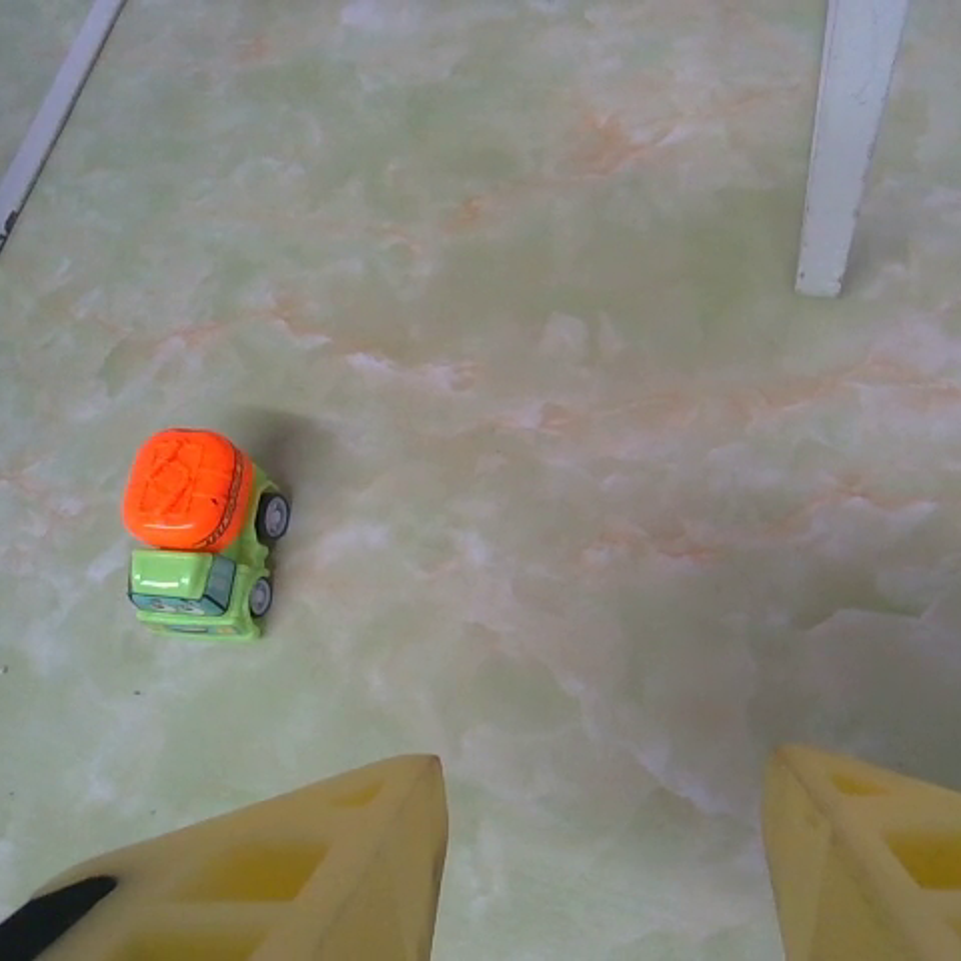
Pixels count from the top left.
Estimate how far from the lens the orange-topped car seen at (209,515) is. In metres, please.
Approximately 0.184 m
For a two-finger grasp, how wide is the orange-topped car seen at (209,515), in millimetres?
Approximately 39 mm
